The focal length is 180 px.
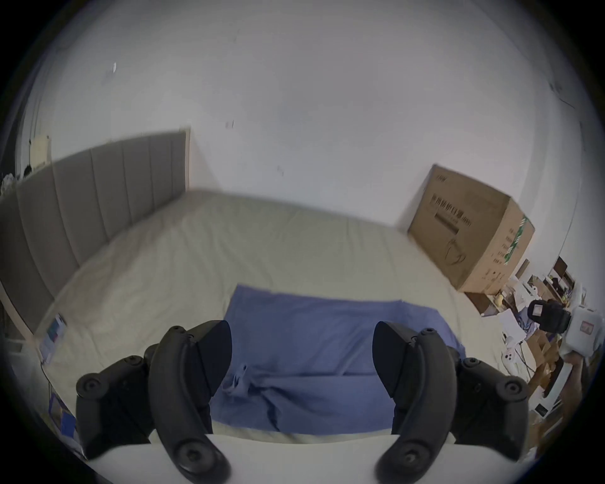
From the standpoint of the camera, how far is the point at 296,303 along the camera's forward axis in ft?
1.416

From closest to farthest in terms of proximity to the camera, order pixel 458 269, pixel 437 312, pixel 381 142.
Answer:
pixel 437 312, pixel 458 269, pixel 381 142

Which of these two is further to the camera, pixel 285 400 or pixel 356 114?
pixel 356 114

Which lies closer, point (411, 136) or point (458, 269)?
point (458, 269)

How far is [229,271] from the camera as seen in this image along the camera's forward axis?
18.62 inches

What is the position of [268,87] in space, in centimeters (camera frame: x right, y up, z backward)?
(-18.1, 82.4, -70.7)

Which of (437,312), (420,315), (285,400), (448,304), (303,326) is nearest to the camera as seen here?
(285,400)

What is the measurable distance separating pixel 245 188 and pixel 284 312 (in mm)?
842

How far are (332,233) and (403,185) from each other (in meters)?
0.623

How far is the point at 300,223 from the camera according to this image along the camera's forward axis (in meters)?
0.821

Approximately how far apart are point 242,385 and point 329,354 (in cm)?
18.4

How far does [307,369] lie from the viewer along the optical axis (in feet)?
0.957

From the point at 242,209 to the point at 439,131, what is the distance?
1.278m

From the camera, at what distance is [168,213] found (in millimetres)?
671

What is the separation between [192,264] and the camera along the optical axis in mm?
456

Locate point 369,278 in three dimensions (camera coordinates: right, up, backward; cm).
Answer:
(23.0, -12.4, -58.1)

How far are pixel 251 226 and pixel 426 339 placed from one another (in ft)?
2.343

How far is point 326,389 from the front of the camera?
0.259 m

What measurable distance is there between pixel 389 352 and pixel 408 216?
1260 millimetres

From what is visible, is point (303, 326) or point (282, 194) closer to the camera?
point (303, 326)

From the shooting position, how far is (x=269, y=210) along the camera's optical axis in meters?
0.891

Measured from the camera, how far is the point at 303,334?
36.0 centimetres

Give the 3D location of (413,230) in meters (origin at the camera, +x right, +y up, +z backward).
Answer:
(0.761, 0.082, -1.078)
